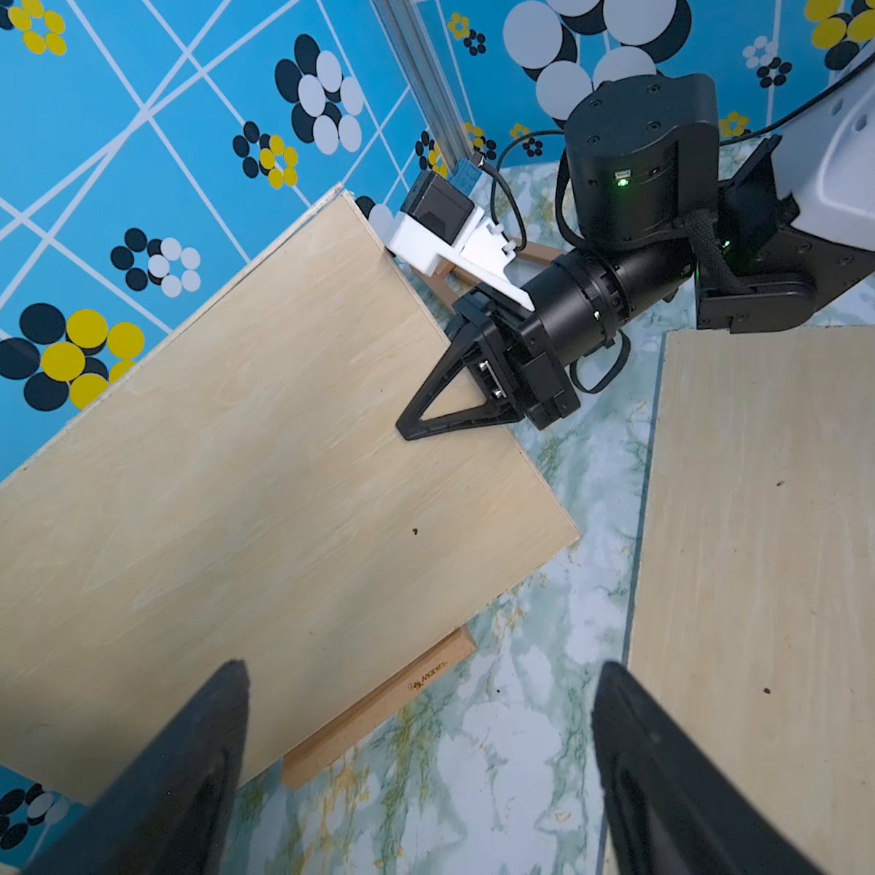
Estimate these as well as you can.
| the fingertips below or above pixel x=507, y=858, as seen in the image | Above. |
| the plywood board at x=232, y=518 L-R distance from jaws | Left 0.117 m. |
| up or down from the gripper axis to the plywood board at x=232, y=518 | Down. |
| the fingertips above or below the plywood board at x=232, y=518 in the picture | Below. |
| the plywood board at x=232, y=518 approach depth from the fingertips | 0.199 m. |
